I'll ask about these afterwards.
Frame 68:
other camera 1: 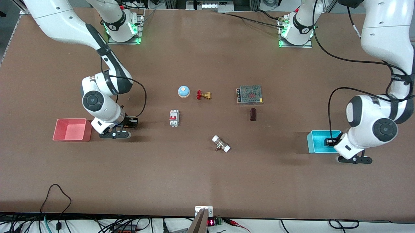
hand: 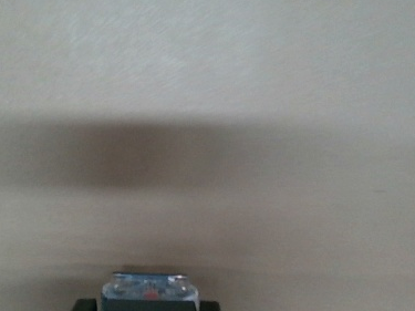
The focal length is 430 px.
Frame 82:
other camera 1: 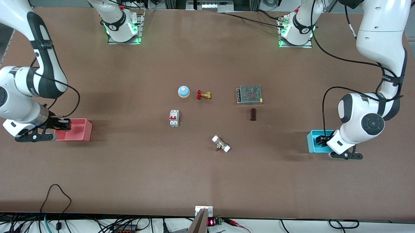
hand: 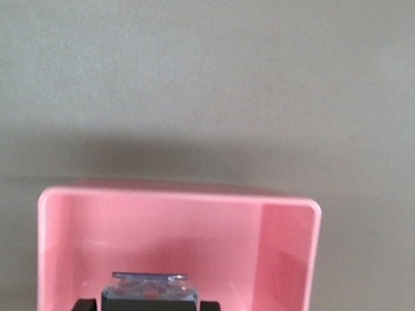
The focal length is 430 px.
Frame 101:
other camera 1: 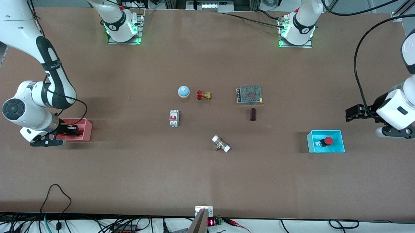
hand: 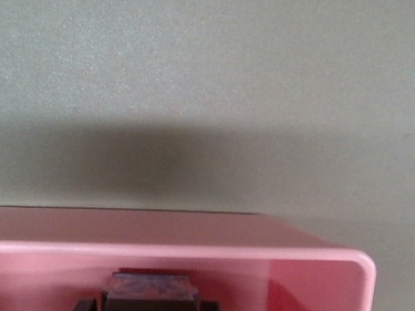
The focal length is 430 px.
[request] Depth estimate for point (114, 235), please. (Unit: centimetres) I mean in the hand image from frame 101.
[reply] 13.4 cm
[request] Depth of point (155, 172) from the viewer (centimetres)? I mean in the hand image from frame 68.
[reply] 18.9 cm
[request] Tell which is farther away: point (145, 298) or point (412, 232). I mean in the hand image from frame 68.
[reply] point (412, 232)
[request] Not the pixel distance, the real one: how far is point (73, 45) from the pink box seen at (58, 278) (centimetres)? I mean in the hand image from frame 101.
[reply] 10.0 cm
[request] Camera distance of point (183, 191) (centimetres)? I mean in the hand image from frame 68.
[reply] 19.1 cm
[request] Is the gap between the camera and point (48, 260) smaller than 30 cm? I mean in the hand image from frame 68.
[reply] yes
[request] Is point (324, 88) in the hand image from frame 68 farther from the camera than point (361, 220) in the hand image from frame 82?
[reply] no
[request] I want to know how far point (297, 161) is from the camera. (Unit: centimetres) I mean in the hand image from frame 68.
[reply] 19.5 cm
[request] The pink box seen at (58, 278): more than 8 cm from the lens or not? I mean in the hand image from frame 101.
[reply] yes
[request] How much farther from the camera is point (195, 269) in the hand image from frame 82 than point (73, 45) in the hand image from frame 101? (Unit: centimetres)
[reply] 11.6 cm
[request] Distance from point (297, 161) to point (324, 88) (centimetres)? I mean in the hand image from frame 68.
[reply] 3.3 cm
